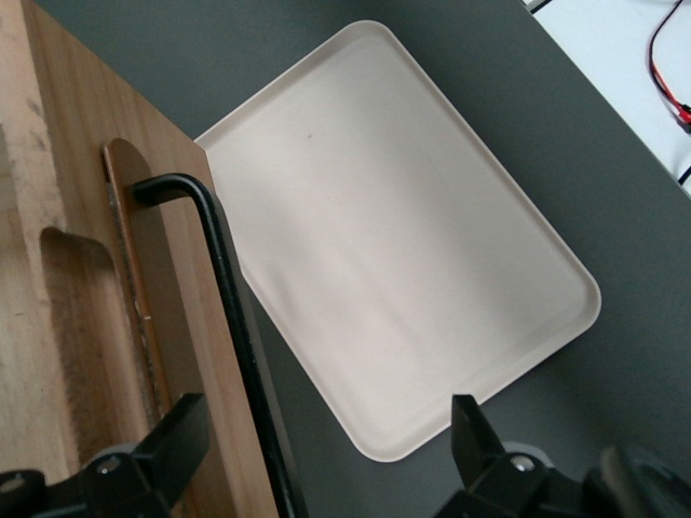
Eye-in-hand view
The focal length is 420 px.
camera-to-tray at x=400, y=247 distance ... 41.6 centimetres
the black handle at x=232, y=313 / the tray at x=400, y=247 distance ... 26.9 centimetres
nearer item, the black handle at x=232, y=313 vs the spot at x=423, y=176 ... the black handle at x=232, y=313
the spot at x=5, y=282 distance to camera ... 25.9 centimetres
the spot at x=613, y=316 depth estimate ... 38.4 centimetres
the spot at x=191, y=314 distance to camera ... 19.3 centimetres
